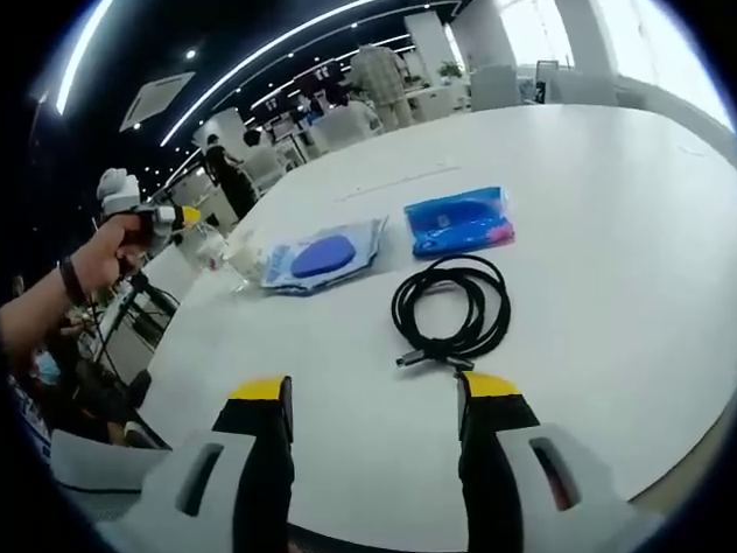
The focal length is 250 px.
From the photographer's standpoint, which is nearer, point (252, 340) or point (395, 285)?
point (395, 285)

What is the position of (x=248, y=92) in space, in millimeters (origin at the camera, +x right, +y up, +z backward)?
(-2555, 3866, -3668)

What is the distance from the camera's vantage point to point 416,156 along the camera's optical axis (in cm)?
57.4

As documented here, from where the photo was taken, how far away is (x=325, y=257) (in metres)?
0.360

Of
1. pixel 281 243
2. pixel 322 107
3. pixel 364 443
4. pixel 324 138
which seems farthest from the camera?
pixel 322 107

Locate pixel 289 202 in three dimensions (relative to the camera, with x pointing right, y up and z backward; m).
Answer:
(-0.240, 0.225, -0.700)

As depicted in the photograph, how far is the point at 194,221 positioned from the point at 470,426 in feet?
1.417

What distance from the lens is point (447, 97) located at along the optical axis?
2.258m

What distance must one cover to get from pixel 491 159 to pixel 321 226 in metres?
0.382

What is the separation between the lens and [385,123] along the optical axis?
231.6cm

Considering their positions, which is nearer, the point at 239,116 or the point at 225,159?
the point at 225,159

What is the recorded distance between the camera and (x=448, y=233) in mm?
287

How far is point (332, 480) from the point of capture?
14.8 cm

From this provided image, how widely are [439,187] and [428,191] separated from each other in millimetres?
22

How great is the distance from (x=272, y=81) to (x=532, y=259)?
5.669 m

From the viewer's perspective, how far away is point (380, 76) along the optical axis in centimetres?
192.4

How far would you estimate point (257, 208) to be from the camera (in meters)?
0.832

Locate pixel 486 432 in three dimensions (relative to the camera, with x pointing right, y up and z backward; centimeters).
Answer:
(3.9, -5.2, -6.2)

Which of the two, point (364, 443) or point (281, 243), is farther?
point (281, 243)

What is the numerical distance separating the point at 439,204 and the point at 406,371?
0.202 metres

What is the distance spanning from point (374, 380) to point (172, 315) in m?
0.895

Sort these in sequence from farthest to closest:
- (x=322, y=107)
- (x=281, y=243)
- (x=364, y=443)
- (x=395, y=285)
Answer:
(x=322, y=107), (x=281, y=243), (x=395, y=285), (x=364, y=443)

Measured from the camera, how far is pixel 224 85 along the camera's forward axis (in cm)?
305.6
